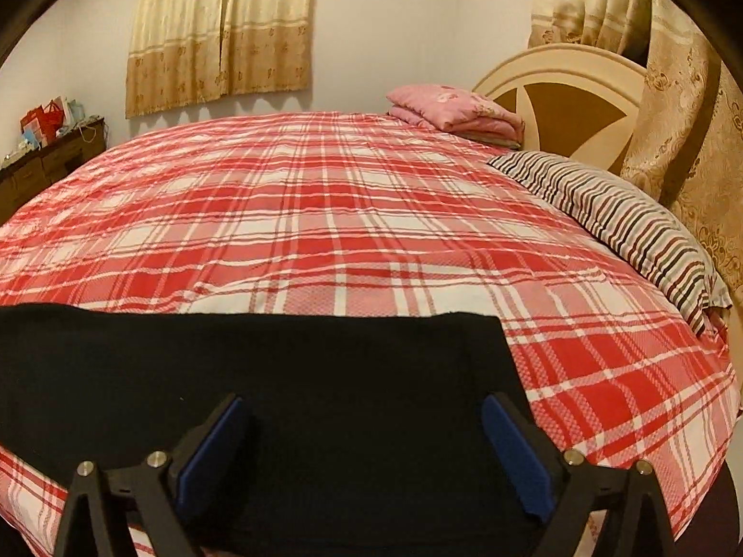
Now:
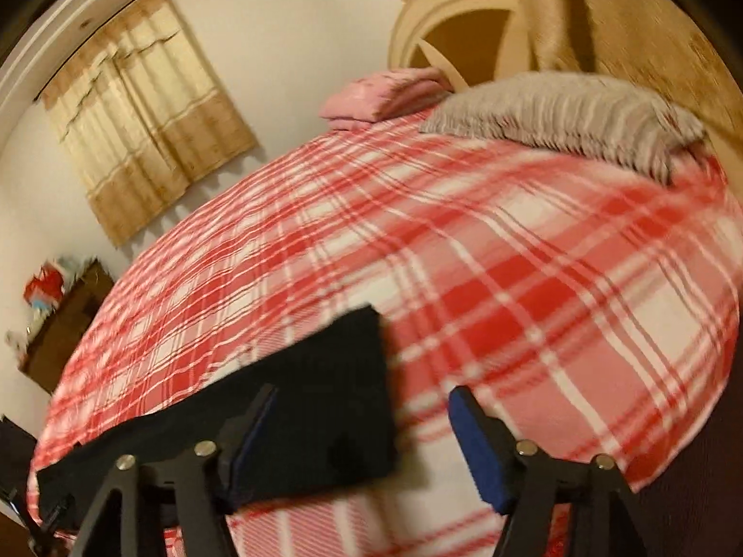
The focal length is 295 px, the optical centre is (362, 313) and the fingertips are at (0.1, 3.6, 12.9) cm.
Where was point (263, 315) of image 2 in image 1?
[293, 255]
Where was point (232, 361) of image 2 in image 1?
[238, 294]
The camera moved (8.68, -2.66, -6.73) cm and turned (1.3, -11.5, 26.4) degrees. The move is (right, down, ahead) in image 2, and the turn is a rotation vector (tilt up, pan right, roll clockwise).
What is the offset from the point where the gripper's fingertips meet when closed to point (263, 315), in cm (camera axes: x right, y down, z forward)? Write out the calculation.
Same point in image 1: (293, 255)
Lens distortion: small
Corrected for the turn = (293, 255) rotated by (-1.3, 11.5, -26.4) degrees = (335, 286)
Disparity in x = 335 - 263 = 72 px
Pixels from centre = 335 - 362 = -27 px
Depth = (focal length × move right - pixels from centre × move ahead) / disparity = (295 × 8.68 - (-27) × (-6.73)) / 72 = (2560.6 - 181.71) / 72 = 2378.89 / 72 = 33.0 cm
Right of the camera ≈ -11.5 cm
Down from the camera ≈ 0.2 cm
Offset = (right, down, depth) - fingertips = (-11.5, 0.2, 33.0) - (0.1, 3.6, 12.9) = (-11.6, -3.4, 20.1) cm
Between the fingers? no
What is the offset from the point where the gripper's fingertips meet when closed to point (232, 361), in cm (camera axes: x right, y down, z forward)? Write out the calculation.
Same point in image 1: (238, 294)
Lens distortion: too large to triangulate
Depth by eye ≈ 27.2 cm
Right of the camera ≈ -13.1 cm
Down from the camera ≈ 4.8 cm
Offset = (right, down, depth) - fingertips = (-13.1, 4.8, 27.2) - (0.1, 3.6, 12.9) = (-13.2, 1.2, 14.3) cm
Between the fingers? no
